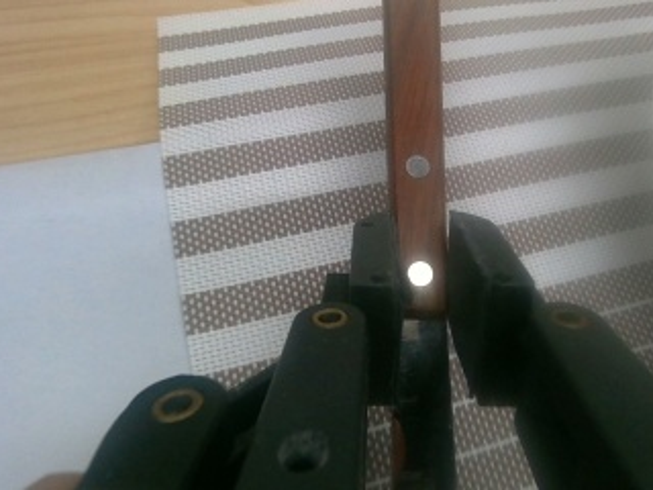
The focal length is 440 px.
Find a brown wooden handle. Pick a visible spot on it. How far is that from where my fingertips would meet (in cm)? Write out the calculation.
Where the fingertips would meet: at (415, 253), depth: about 11.2 cm
Brown wooden handle: at (413, 39), depth: about 11.6 cm
Ahead = object depth - fingertip depth = 11.6 - 11.2 = 0.4 cm
Right of the fingertips: about 0.0 cm
Down from the fingertips: about -5.6 cm
Distance = sqrt(ahead^2 + right^2 + down^2) = sqrt(0.4^2 + 0.0^2 + (-5.6)^2) = 5.6 cm
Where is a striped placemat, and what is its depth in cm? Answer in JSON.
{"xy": [272, 96], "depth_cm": 15.2}
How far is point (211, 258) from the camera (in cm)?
13.0
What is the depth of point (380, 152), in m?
0.15
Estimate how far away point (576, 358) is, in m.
0.06
